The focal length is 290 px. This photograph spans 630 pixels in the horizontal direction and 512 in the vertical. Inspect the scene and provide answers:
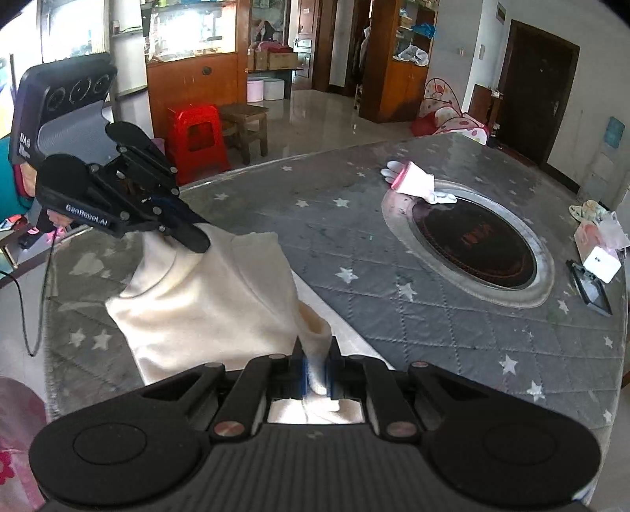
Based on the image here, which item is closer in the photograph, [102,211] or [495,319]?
[102,211]

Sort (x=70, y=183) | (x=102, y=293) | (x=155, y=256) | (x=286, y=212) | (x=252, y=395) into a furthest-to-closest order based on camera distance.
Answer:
1. (x=286, y=212)
2. (x=102, y=293)
3. (x=155, y=256)
4. (x=70, y=183)
5. (x=252, y=395)

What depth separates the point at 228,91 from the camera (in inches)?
70.58

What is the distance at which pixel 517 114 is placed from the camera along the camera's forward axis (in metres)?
2.961

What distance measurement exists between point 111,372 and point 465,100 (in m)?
3.964

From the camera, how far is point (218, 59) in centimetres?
157.3

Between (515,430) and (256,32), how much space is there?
5238mm

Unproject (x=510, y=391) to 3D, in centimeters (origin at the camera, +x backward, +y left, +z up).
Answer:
(-22.5, -19.4, -11.8)

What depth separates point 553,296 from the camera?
32.6 centimetres

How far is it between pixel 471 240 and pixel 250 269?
1.174ft

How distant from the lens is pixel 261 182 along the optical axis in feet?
1.508

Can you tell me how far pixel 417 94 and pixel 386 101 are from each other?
57.5cm

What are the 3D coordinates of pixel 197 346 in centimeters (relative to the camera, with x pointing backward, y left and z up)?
(-17.0, 7.4, -4.7)

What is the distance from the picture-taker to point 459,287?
1.066 feet

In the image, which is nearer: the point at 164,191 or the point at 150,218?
the point at 150,218

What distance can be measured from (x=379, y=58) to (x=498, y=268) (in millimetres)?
3298

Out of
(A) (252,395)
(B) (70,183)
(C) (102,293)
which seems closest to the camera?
(A) (252,395)

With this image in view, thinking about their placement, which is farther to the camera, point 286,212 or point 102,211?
point 286,212

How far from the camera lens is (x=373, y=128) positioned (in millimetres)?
2951

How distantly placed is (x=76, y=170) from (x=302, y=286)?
0.235 m

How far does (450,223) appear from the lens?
1.412 ft

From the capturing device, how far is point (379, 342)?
10.37 inches

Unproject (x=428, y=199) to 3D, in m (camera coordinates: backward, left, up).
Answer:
(-0.459, -0.194, 0.123)
